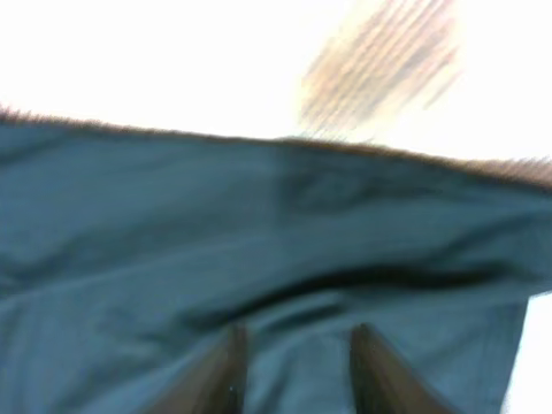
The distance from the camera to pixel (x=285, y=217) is 232 mm.
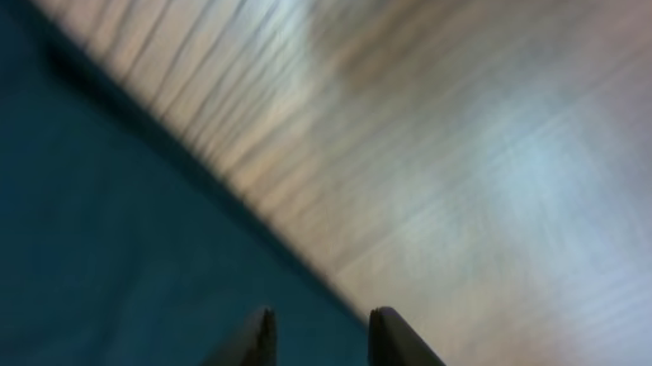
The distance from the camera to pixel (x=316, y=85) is 149 mm.
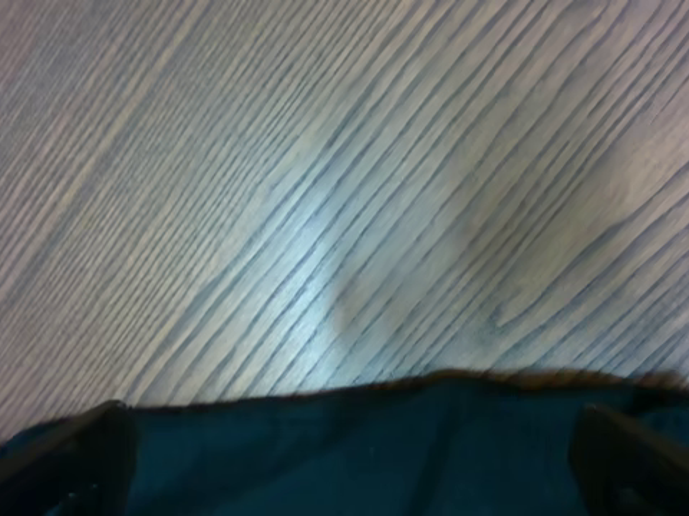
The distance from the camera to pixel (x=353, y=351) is 232 mm.
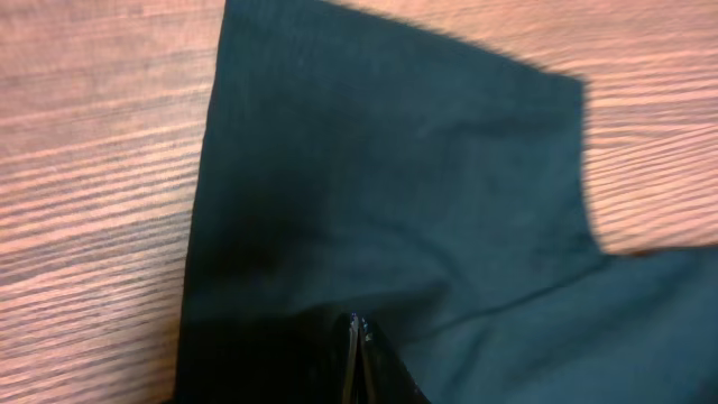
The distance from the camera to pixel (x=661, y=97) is 193 mm.
